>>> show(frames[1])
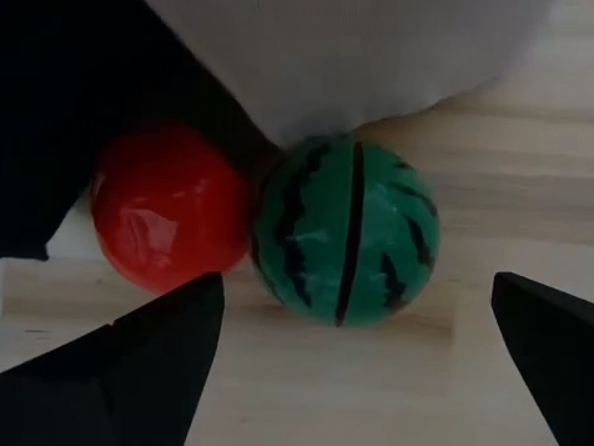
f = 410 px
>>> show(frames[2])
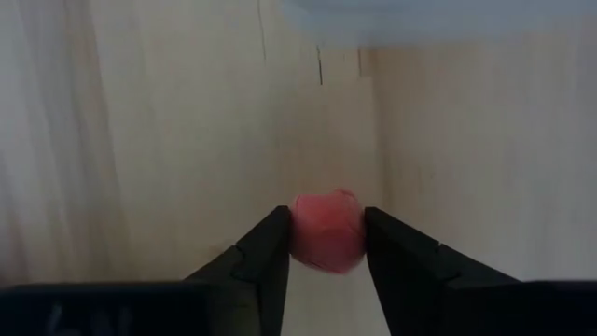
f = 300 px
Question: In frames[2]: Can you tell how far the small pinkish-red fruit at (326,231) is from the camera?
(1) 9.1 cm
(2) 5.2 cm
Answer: (1)

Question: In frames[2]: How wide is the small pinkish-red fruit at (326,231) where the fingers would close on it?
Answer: 2.2 cm

